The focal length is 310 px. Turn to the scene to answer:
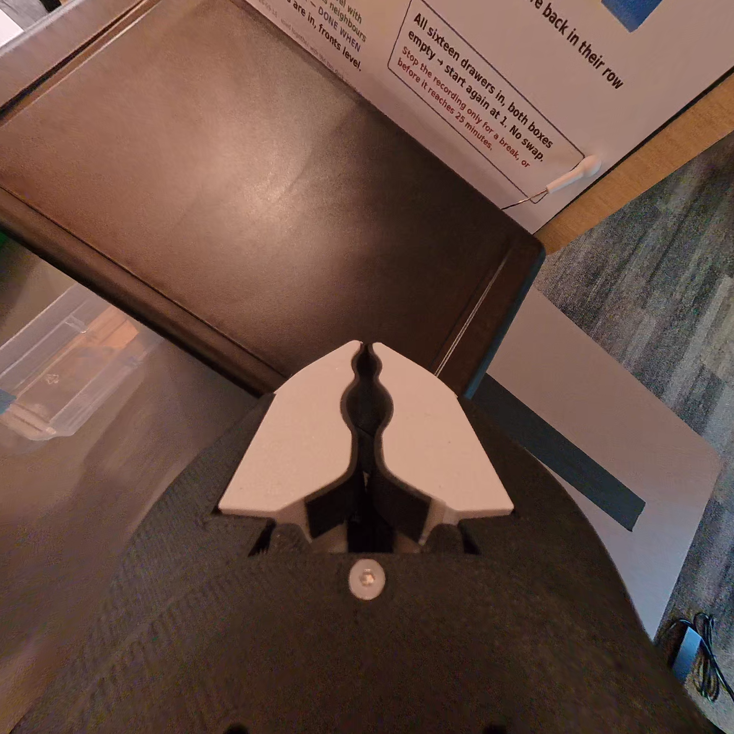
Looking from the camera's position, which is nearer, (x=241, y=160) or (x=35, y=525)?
(x=241, y=160)

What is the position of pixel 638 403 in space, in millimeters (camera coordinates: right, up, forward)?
(393, -53, 446)

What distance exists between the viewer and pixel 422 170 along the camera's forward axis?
168 mm

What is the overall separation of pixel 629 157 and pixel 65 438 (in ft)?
1.586

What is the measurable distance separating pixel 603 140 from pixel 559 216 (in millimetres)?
43

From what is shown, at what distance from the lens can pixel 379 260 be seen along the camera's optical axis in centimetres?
15.6

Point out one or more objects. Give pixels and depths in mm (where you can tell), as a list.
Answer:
- clear plastic box (67, 357)
- white printed sheet (496, 59): 163 mm
- dark strip (556, 457): 408 mm
- dark brown worktop (238, 179): 145 mm
- pale board (595, 437): 424 mm

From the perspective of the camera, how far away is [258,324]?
139mm

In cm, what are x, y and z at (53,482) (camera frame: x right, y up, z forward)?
(-29.5, -10.9, 29.0)

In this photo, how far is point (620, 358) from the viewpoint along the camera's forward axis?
133.6 centimetres

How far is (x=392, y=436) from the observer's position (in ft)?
0.268

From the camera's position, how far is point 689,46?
12.9cm

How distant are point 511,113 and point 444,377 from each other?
0.157 meters

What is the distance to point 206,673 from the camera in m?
0.040

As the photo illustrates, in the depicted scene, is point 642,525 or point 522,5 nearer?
point 522,5

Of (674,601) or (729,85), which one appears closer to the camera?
(729,85)

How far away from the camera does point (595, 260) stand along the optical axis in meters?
1.378

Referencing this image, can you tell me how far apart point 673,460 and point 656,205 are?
1692 mm
